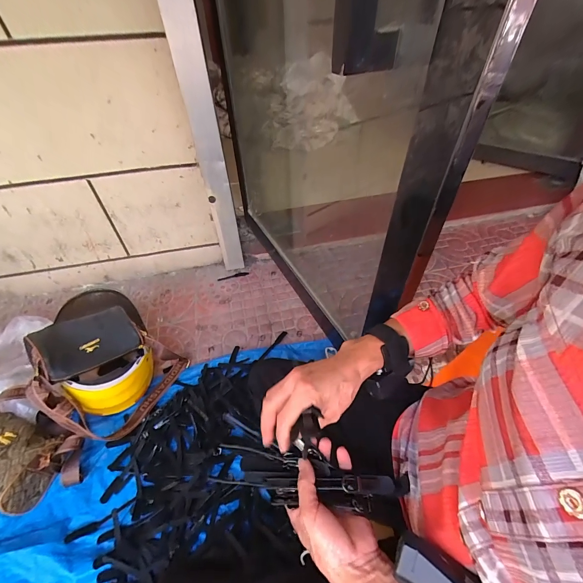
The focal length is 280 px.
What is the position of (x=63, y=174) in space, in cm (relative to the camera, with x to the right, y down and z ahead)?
(-68.6, -35.3, 85.6)

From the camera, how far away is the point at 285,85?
6.752ft

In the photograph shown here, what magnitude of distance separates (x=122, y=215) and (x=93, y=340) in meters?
0.462

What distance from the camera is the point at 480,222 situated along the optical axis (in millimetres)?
1424

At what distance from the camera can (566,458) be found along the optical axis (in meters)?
0.161

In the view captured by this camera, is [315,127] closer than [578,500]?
No

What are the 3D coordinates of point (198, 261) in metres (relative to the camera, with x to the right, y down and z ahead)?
(-0.377, -0.120, 1.160)

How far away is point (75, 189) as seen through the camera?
887 mm

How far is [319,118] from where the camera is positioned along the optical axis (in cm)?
235.9

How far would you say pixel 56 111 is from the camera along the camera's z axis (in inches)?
29.23

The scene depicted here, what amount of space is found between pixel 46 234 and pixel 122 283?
28.7 cm

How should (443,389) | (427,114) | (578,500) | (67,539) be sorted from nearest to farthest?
(578,500) < (427,114) < (443,389) < (67,539)

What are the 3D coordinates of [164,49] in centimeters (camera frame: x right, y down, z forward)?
(-30.5, -57.9, 68.1)

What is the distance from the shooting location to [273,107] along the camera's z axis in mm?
2145

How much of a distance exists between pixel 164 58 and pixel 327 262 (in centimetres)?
83.8

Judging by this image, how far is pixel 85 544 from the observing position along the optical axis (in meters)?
0.603

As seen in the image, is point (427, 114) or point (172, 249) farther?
point (172, 249)

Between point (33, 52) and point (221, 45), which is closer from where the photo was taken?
point (33, 52)

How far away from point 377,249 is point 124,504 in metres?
1.188

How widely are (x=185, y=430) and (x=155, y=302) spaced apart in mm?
537

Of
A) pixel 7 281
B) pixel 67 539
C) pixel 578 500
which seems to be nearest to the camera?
pixel 578 500

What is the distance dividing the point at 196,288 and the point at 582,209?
3.555 feet

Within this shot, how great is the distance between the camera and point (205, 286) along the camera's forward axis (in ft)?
3.662
